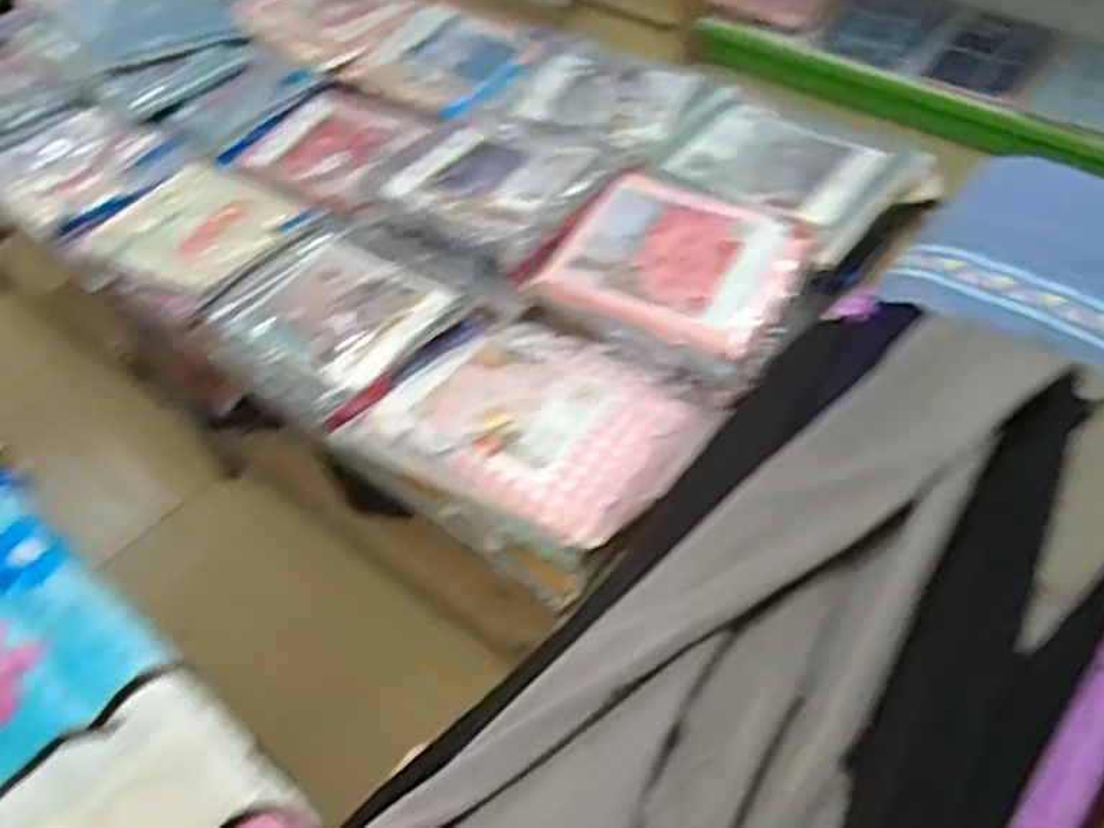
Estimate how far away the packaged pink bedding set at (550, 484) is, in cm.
125.6
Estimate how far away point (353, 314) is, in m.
1.375
